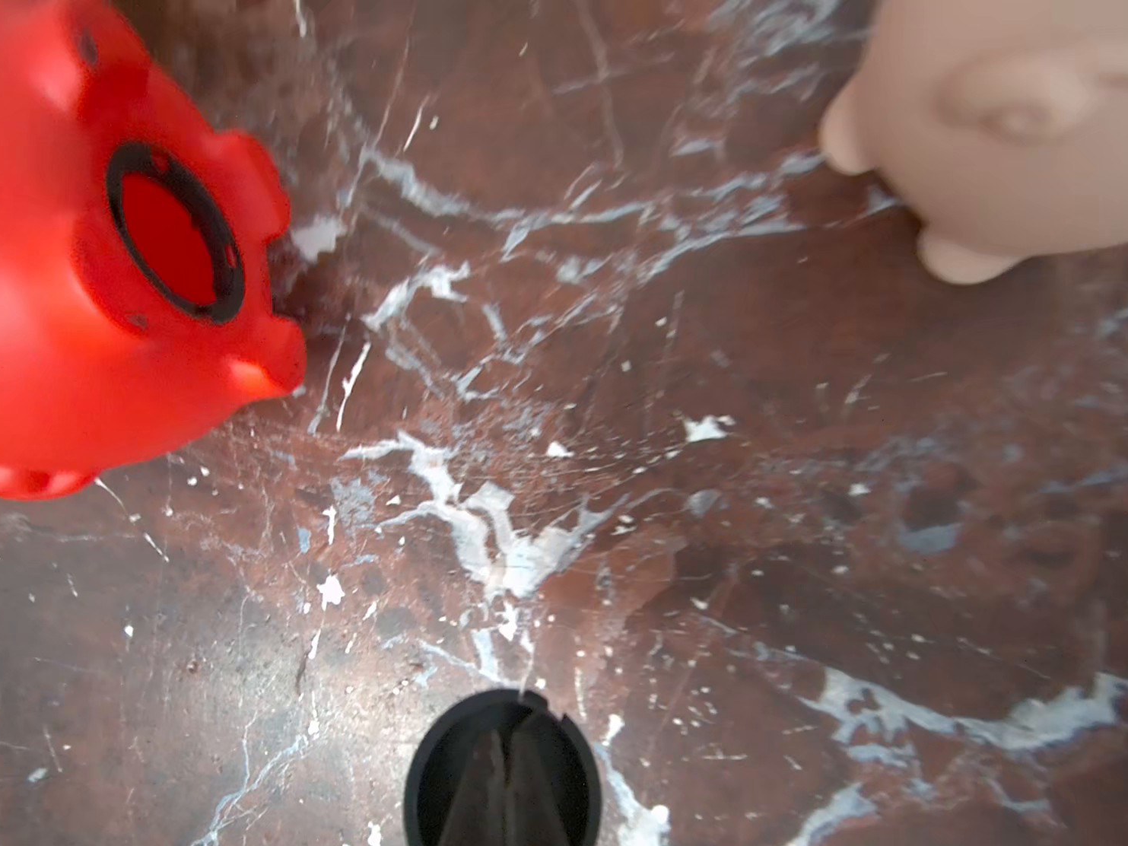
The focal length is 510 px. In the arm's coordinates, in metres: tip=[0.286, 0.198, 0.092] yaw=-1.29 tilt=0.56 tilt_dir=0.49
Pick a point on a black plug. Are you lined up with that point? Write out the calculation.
Black plug: at (432, 782)
Spot straight below the gripper: (532, 638)
Error right in the image ≈ -0.013 m
Error up in the image ≈ -0.005 m
Image right, in the arm's axes = (cos(yaw), sin(yaw)) = (cos(-1.29), sin(-1.29)) = (0.277, -0.961)
Image up, in the arm's axes = (-sin(yaw), cos(yaw)) = (0.961, 0.277)
Move = error right × image right + error up × image up = -0.013 × (0.277, -0.961) + (-0.005) × (0.961, 0.277) = (-0.008, 0.011) m
New position = tip + move = (0.286, 0.198) + (-0.008, 0.011) = (0.278, 0.209) m
Length of the move = √((-0.008)² + 0.011²) = 0.014 m
Lined up (within 0.02 m)? 0.014 < 0.02, so yes
